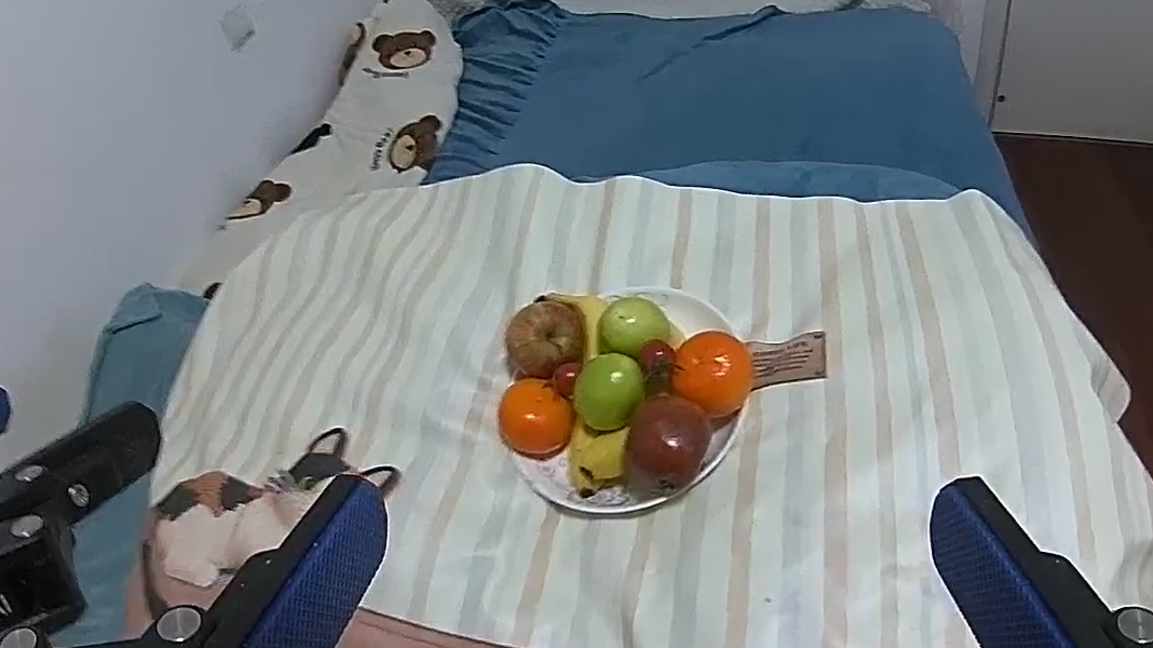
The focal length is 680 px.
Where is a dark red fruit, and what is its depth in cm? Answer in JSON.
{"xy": [666, 436], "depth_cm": 42.9}
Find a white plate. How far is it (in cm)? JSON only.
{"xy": [607, 499], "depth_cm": 48.1}
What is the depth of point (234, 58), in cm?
110.1
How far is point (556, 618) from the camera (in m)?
0.423
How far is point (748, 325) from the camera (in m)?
0.548
